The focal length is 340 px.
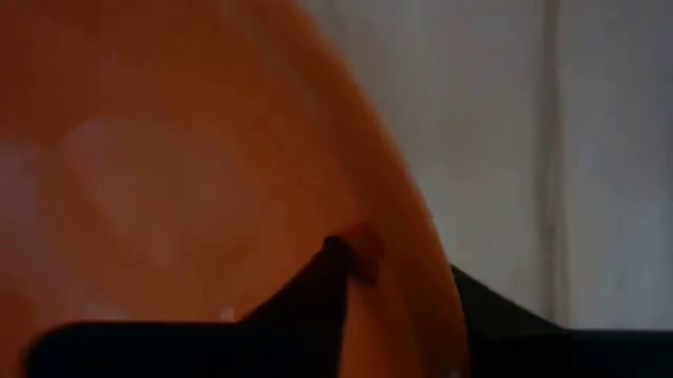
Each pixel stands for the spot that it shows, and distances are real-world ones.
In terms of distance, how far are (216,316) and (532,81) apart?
161 mm

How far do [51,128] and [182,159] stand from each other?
5.2 centimetres

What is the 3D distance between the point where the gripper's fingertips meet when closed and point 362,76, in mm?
63

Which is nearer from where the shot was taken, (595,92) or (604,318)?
(595,92)

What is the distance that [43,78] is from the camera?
0.406 ft

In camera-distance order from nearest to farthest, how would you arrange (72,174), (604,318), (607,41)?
1. (607,41)
2. (72,174)
3. (604,318)

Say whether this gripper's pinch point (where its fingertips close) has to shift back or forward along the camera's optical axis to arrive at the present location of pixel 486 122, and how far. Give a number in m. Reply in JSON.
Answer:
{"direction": "forward", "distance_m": 0.021}

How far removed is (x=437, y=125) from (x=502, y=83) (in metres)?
0.03

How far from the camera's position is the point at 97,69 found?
0.12 meters

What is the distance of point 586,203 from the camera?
14.2 centimetres

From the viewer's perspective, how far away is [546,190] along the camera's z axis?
14.0cm

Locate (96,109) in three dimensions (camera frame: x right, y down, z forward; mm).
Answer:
(-93, -31, 130)

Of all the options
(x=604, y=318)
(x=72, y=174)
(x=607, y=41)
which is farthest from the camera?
(x=604, y=318)

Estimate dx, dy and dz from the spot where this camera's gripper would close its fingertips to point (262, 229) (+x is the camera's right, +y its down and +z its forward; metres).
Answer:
(-0.042, -0.002, 0.034)

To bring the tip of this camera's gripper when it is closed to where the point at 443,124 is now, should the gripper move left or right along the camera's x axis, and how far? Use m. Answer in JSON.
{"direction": "right", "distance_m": 0.029}

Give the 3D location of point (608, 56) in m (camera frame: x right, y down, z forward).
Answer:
(0.097, -0.048, 0.122)

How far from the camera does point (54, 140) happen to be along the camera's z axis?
0.14 meters

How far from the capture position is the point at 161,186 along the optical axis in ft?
0.46

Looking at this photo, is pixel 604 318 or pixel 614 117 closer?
pixel 614 117

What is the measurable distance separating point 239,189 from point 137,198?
0.147ft

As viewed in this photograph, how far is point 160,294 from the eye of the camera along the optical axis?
0.16 metres

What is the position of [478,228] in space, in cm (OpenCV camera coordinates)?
(6.0, 1.6, 14.6)

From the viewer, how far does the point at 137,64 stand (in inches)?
4.84

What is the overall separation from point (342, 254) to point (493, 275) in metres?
0.10

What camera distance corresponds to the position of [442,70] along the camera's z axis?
4.90 inches

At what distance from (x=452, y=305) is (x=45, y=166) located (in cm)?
16.2
